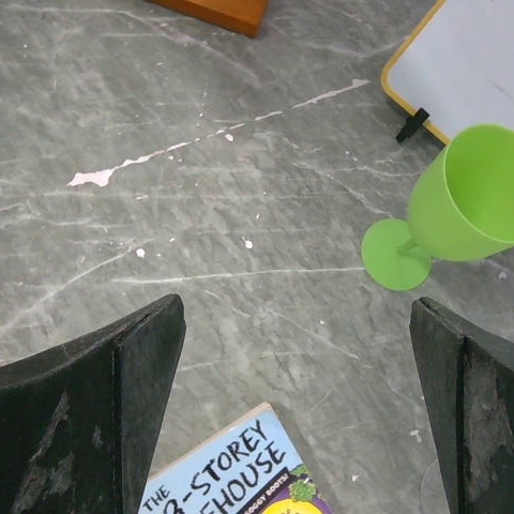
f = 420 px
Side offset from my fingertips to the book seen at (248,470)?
1.8 in to the left
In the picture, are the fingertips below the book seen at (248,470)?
no
